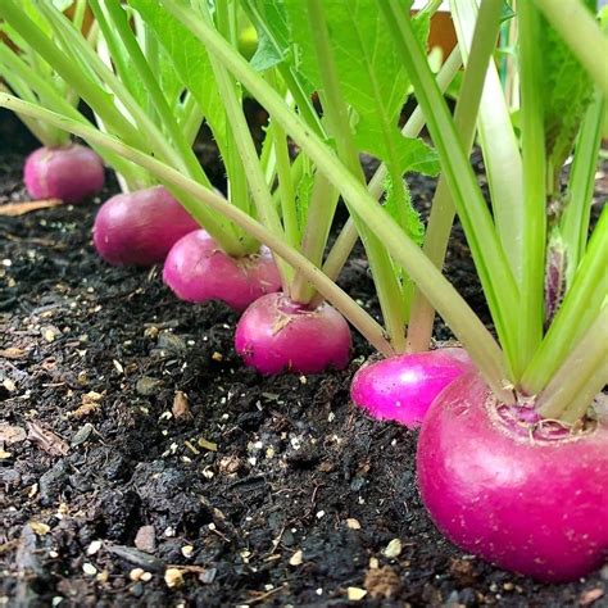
Based on this photo, what's the distance between the pale green stem seen at (382, 171) and the point at (108, 490)?
A. 7 in B. 4 in
-> A. 7 in
What distance separates the thick stem seen at (250, 162) from the turnip seen at (407, 384)?
A. 3 in B. 5 in
-> B. 5 in
Quick check: how far is the point at (173, 277) from the point at (526, 307)?
A. 3 in B. 5 in C. 10 in
-> C. 10 in
Find the distance between the pale green stem seen at (382, 171) and the camera.
A. 21 in B. 45 in
-> A. 21 in
Depth check: is the point at (380, 223) in front of the thick stem seen at (250, 162) from the camera's point of view?
A. Yes B. No
-> A. Yes
